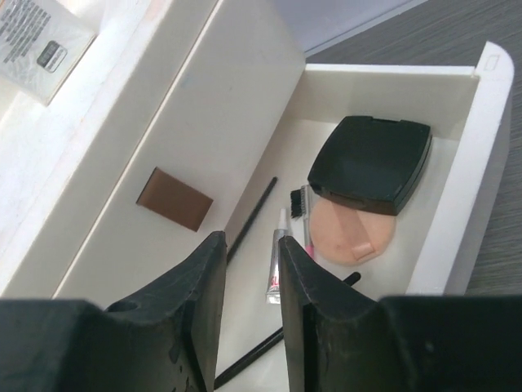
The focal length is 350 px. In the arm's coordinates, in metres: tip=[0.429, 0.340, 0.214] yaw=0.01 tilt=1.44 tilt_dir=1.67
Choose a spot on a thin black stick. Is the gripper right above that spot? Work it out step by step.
Thin black stick: pixel (270, 342)
Going straight down, the gripper lands at: (386, 321)
Error right in the image ≈ -0.057 m
Error up in the image ≈ -0.021 m
Image right, in the arm's axes = (cos(yaw), sin(yaw)) = (cos(0.01), sin(0.01)) = (1.000, 0.010)
Image up, in the arm's axes = (-sin(yaw), cos(yaw)) = (-0.010, 1.000)
Move = error right * image right + error up * image up = -0.057 * (1.000, 0.010) + (-0.021) * (-0.010, 1.000) = (-0.057, -0.022) m
Goal = tip + move = (0.429, 0.340) + (-0.057, -0.022) = (0.372, 0.318) m
Distance to move = sqrt((-0.057)^2 + (-0.022)^2) = 0.061 m
Lined up (within 0.02 m)? 0.061 >= 0.02, so no
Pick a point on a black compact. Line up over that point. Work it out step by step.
Black compact: pixel (366, 171)
Going straight down, the gripper lands at: (386, 321)
Error right in the image ≈ 0.035 m (measured in the arm's xy plane; from this camera angle, the point appears left of the landing spot)
Error up in the image ≈ 0.069 m
Image right, in the arm's axes = (cos(yaw), sin(yaw)) = (cos(0.01), sin(0.01)) = (1.000, 0.010)
Image up, in the arm's axes = (-sin(yaw), cos(yaw)) = (-0.010, 1.000)
Move = error right * image right + error up * image up = 0.035 * (1.000, 0.010) + 0.069 * (-0.010, 1.000) = (0.034, 0.069) m
Goal = tip + move = (0.429, 0.340) + (0.034, 0.069) = (0.463, 0.409) m
Distance to move = sqrt(0.034^2 + 0.069^2) = 0.077 m
Lined up already (within 0.02 m)? 0.077 >= 0.02, so no
